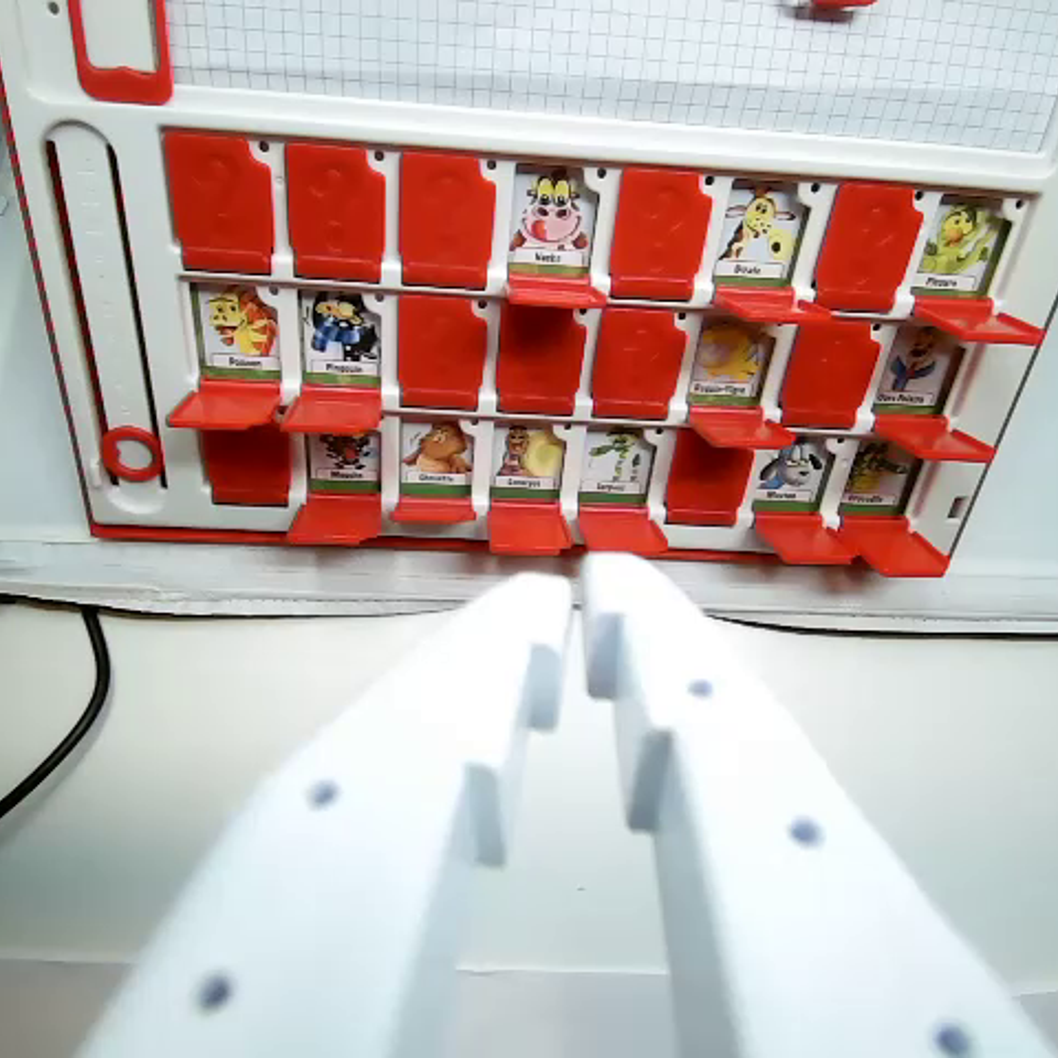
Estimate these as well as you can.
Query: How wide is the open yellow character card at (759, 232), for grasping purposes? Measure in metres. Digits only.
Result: 0.025
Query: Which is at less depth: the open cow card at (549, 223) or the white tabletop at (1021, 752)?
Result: open cow card
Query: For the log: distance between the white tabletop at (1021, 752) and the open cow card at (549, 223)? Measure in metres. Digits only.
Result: 0.265
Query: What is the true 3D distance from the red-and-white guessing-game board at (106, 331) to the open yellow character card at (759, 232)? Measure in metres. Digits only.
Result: 0.201
